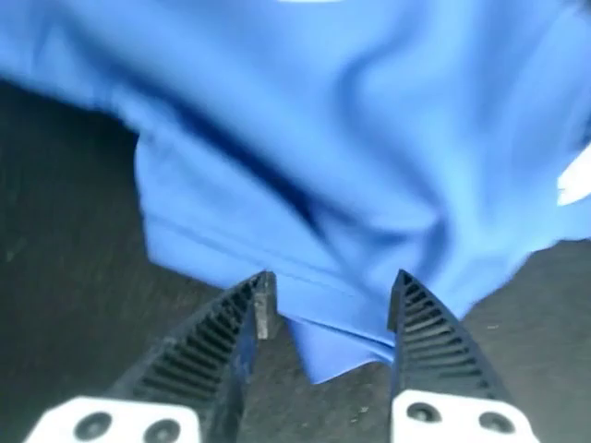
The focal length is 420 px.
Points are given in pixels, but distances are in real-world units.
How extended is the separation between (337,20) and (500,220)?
4.21 inches

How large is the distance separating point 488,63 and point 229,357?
0.155 meters

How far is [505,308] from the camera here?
0.187 m

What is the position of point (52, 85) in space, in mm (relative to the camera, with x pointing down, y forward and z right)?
(-51, 167, -94)

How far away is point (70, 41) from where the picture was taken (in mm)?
164

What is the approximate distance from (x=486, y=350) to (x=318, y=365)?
7.6cm

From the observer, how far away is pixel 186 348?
0.095m

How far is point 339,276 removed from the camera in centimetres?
17.4

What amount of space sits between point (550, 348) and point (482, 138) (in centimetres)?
10.1

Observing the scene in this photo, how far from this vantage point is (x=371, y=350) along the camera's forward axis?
0.595ft

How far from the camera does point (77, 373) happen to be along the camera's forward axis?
179mm

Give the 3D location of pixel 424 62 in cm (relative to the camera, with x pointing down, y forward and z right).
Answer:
(-6.1, 16.9, 5.3)

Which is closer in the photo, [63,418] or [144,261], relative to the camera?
[63,418]

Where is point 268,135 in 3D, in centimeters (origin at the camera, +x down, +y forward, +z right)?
(-3.1, 16.1, -0.9)

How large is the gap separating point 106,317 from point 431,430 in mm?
145

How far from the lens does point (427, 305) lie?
109 millimetres

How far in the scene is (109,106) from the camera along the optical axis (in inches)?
6.66

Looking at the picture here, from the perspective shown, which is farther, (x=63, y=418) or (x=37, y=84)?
(x=37, y=84)

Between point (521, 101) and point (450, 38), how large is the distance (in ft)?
0.132

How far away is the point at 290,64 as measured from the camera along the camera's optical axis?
0.163m

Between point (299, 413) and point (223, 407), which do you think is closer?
point (223, 407)
